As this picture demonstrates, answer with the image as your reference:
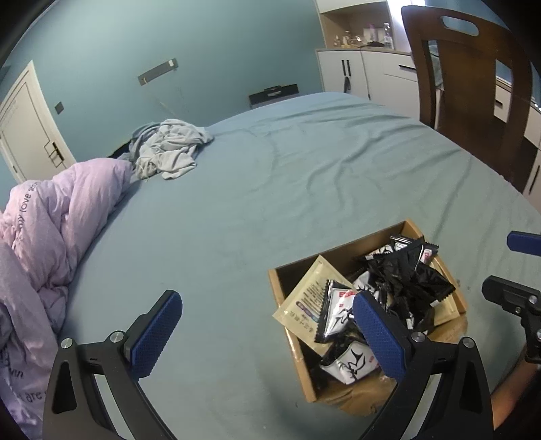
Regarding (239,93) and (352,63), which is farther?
(239,93)

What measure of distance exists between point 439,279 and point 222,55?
1.837 meters

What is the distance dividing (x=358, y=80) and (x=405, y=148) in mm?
1222

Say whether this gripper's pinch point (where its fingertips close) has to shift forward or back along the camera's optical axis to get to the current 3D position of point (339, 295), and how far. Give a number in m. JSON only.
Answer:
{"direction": "forward", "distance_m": 0.039}

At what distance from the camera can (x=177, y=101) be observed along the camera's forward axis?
4.345 feet

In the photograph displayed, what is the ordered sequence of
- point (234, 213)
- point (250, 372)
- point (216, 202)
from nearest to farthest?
1. point (250, 372)
2. point (234, 213)
3. point (216, 202)

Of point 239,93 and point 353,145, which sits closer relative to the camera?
point 353,145

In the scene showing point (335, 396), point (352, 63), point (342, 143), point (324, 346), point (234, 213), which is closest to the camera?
point (335, 396)

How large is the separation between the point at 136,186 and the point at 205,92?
1.196 meters

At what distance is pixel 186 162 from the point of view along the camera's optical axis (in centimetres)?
56.5

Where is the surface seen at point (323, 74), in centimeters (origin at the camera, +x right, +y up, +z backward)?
(50.6, 143.3, -147.7)

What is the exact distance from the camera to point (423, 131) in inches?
17.66

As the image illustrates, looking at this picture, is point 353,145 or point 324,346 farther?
point 353,145

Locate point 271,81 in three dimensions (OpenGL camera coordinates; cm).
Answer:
(2.9, 126.1, -143.4)

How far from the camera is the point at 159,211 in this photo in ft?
1.518

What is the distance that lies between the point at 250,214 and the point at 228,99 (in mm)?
1526

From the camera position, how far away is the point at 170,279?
316 millimetres

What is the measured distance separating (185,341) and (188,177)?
43.4 centimetres

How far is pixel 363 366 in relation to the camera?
0.413ft

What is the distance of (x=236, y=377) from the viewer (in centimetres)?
19.9

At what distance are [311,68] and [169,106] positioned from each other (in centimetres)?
128.1

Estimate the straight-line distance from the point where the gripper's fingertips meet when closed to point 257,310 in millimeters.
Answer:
140

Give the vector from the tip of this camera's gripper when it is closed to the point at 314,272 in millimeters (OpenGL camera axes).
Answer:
(43, -3, -54)

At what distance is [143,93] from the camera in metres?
1.170

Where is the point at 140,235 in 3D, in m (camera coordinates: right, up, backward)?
(-0.294, -0.010, -0.420)

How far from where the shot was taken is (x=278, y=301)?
176 millimetres

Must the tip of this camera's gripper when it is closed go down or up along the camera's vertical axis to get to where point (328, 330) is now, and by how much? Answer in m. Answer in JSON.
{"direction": "down", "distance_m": 0.047}
